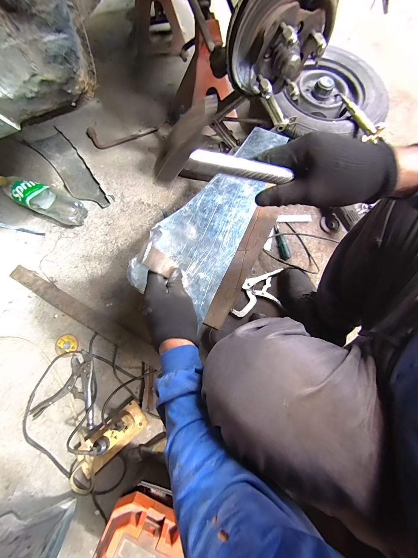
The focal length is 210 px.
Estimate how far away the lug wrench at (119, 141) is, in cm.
86.7
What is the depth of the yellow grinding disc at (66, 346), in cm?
67.2
